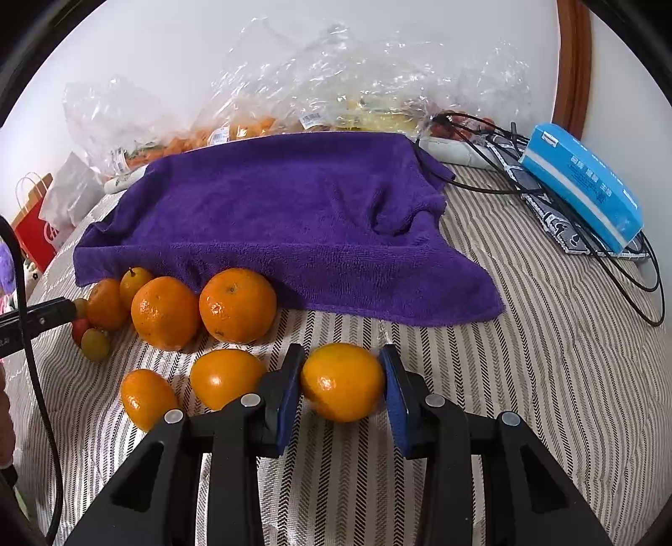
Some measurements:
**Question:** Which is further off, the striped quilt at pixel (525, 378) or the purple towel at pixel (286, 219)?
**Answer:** The purple towel

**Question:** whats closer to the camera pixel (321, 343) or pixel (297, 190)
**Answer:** Pixel (321, 343)

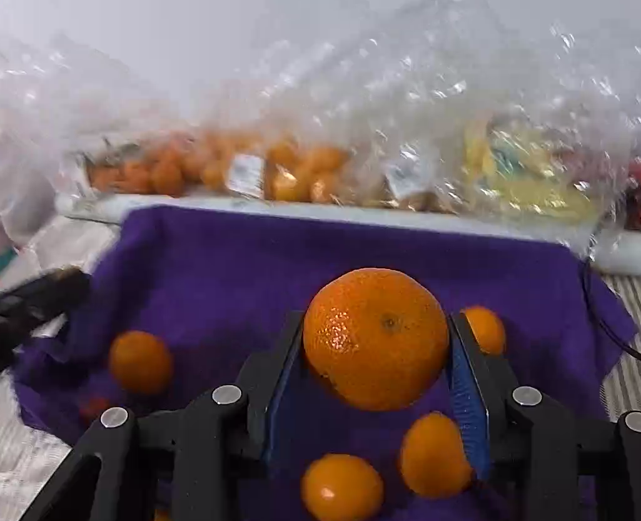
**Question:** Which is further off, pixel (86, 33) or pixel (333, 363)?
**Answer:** Pixel (86, 33)

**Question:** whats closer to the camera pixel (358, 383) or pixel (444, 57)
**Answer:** Pixel (358, 383)

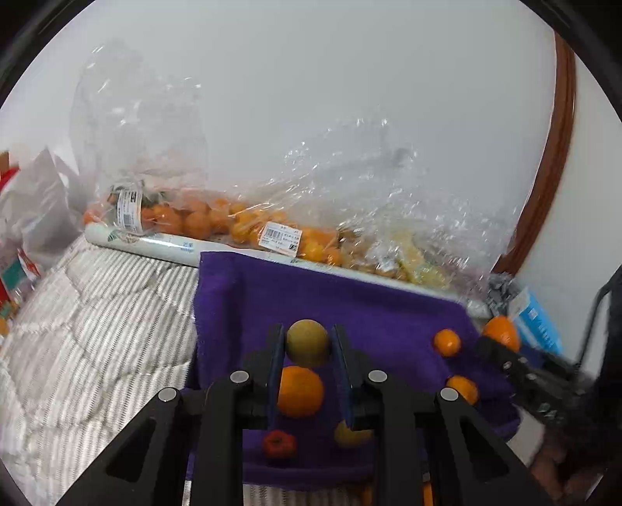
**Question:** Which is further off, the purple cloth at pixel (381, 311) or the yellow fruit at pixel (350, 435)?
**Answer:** The purple cloth

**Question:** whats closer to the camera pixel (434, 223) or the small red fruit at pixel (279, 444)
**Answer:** The small red fruit at pixel (279, 444)

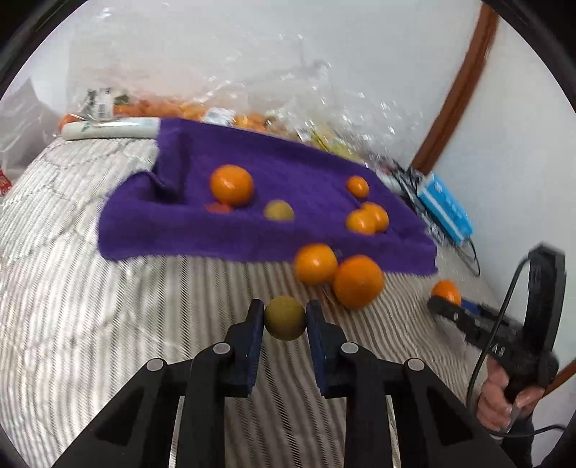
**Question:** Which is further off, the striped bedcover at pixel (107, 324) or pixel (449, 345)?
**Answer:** Pixel (449, 345)

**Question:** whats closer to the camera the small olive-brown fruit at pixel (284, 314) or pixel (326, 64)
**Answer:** The small olive-brown fruit at pixel (284, 314)

